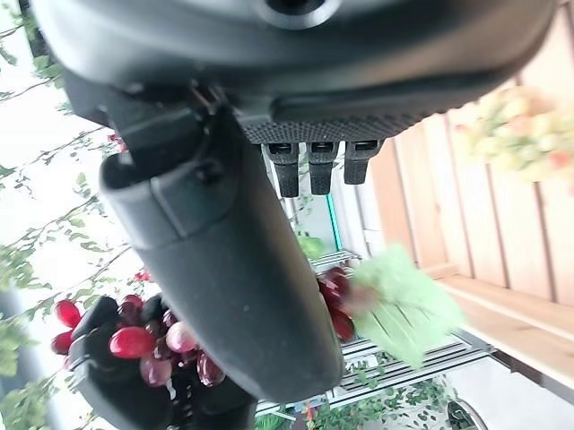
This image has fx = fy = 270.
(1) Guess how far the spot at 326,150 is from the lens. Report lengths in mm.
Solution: Roughly 134 millimetres.
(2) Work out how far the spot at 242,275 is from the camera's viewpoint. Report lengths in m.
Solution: Looks like 0.064 metres.
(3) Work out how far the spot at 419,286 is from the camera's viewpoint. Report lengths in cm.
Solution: Around 18.0 centimetres.
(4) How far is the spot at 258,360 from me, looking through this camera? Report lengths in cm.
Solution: Its depth is about 7.6 centimetres.
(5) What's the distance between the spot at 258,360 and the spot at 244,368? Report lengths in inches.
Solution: I get 0.2 inches.
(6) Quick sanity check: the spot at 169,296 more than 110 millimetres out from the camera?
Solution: No.
